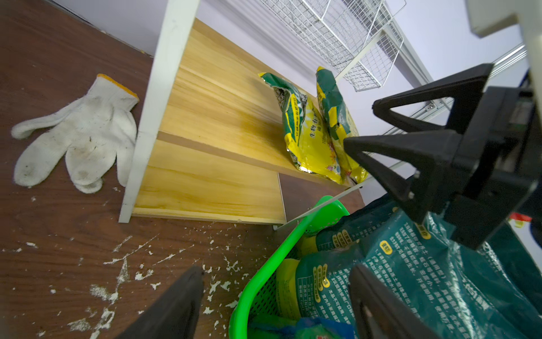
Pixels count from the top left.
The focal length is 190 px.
| the white glove relative to gripper (cm) | 27.1 left, then 0.2 up, then 21.4 forward |
| forward reach from the gripper tips to the green basket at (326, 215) (cm) | 31.1 |
